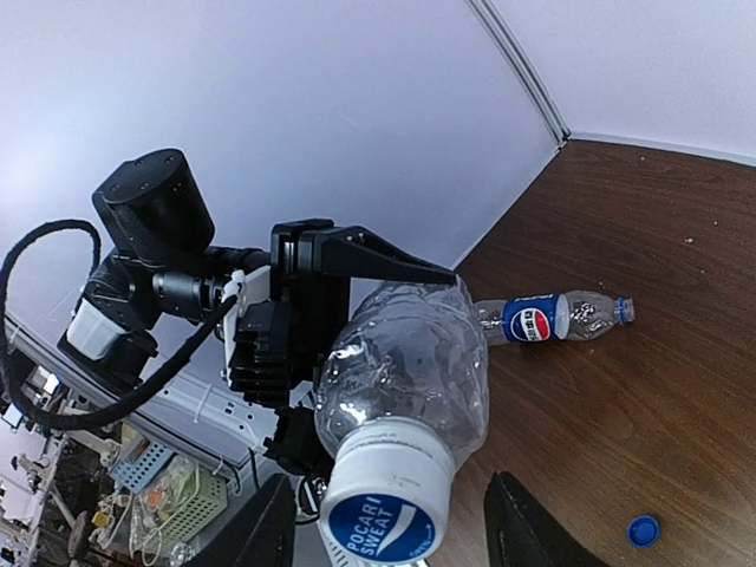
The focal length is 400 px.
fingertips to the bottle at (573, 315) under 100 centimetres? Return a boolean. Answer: True
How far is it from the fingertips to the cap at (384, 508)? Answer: 1.2 centimetres
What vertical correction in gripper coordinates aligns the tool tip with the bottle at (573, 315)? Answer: 12.9 centimetres down
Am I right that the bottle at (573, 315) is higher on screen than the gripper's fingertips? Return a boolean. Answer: True
